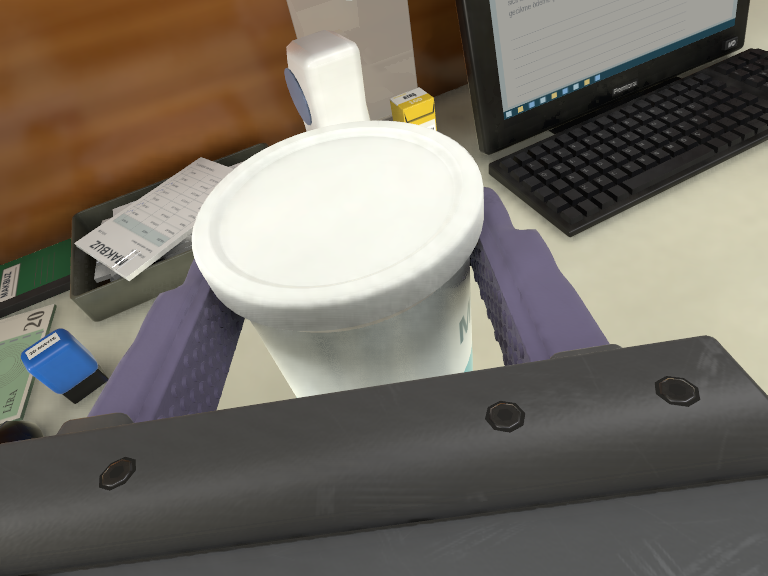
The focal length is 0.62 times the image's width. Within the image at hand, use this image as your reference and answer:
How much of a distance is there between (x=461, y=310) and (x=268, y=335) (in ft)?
0.173

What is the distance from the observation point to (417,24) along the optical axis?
638mm

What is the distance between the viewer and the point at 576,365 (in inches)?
2.52

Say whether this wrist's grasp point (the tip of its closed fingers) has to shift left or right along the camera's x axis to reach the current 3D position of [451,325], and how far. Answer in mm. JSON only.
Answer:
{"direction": "right", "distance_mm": 28}

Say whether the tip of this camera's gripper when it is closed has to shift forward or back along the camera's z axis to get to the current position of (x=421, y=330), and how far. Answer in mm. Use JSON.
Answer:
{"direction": "back", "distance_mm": 30}

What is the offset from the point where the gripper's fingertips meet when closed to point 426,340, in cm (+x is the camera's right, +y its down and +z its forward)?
(2.1, 2.9, -2.6)

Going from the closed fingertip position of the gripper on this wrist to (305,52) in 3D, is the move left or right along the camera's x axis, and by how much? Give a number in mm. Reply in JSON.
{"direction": "left", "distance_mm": 65}

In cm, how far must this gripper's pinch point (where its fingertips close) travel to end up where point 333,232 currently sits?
3.5

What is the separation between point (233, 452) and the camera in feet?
0.204

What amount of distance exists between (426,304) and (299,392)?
5.6cm

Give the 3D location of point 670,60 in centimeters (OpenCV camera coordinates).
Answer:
(35.8, -28.4, 60.0)

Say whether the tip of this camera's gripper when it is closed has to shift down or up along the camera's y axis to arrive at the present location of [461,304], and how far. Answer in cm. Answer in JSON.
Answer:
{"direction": "down", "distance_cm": 2.0}

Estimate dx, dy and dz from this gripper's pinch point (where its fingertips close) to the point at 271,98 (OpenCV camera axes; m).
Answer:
(-0.135, -0.228, 0.466)

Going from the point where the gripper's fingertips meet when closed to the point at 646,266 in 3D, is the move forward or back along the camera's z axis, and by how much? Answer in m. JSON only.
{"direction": "forward", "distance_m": 0.282}

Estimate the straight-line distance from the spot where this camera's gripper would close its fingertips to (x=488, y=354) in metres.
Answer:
0.274

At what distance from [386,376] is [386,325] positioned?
0.068ft

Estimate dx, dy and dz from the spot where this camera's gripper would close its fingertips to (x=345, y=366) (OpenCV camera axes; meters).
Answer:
(0.000, 0.036, -0.029)

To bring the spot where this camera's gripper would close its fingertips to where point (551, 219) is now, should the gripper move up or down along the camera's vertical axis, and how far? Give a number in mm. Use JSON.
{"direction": "up", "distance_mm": 53}

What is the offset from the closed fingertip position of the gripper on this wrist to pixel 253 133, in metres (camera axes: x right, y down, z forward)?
(-0.163, -0.189, 0.485)

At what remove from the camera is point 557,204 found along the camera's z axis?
19.09 inches
